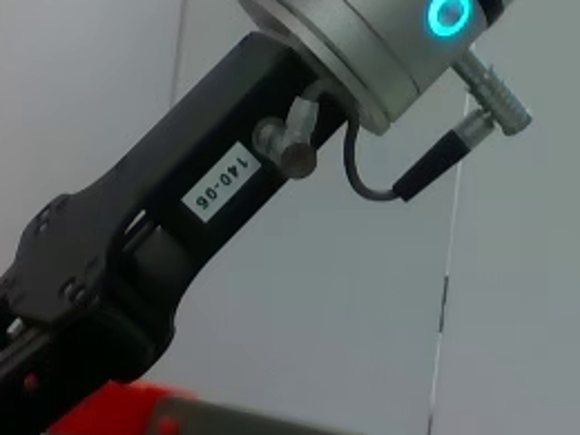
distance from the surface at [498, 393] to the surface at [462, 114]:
210 millimeters
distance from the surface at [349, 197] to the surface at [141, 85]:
235 millimeters
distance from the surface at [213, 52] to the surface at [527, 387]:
412 millimeters
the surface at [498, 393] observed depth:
1013 millimeters
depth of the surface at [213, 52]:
720 millimeters
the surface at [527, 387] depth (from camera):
1001 millimeters
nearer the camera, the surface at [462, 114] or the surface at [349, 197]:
The surface at [349, 197]
